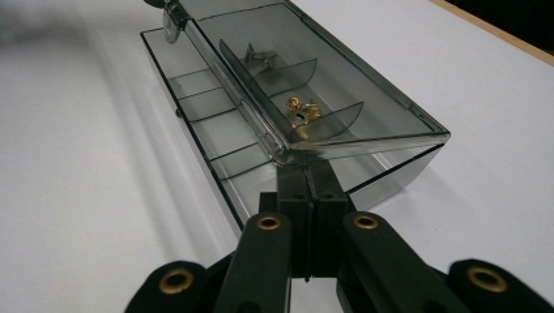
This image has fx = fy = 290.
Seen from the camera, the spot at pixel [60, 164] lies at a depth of 18.6 cm.
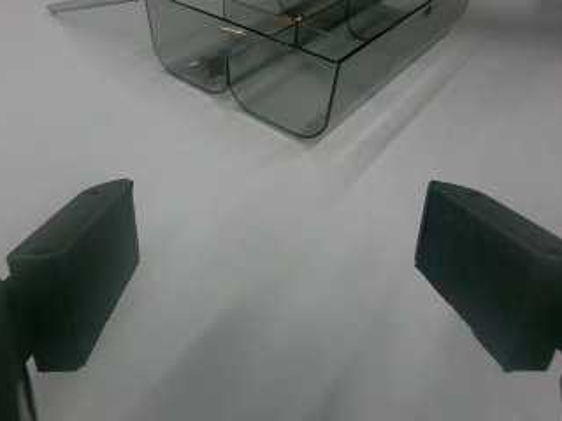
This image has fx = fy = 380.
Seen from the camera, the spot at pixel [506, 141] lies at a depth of 20.4 cm.
